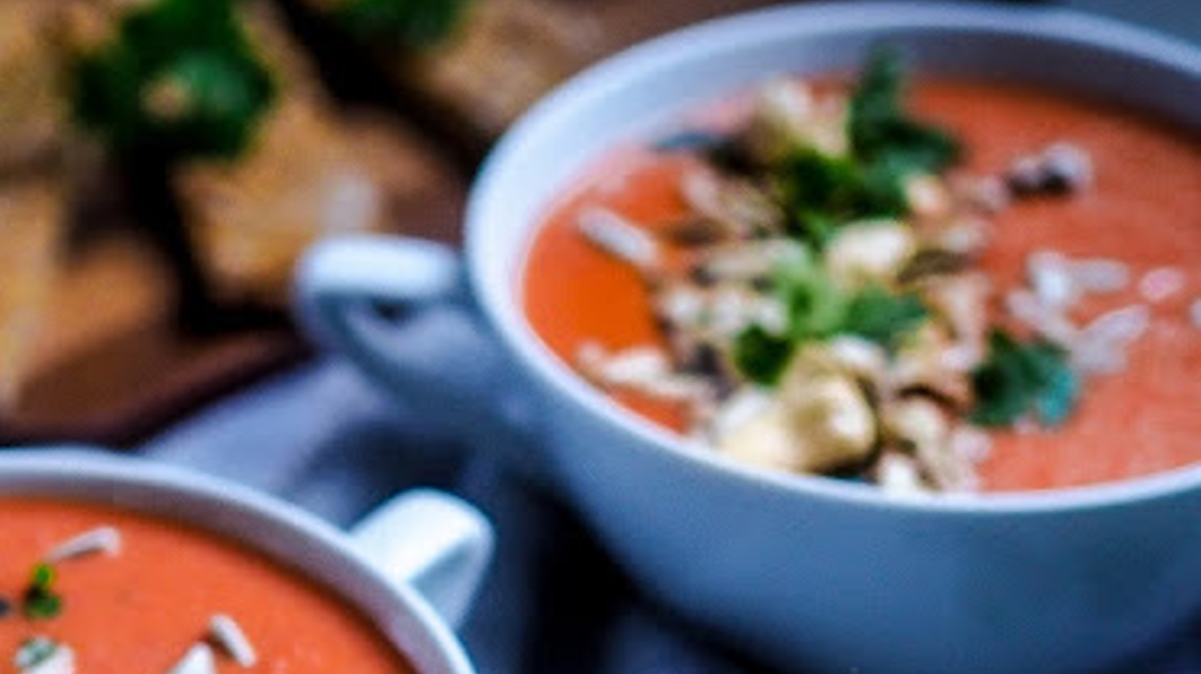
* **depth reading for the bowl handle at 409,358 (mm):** 657
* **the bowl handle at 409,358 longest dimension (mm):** 51
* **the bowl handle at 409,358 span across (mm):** 23
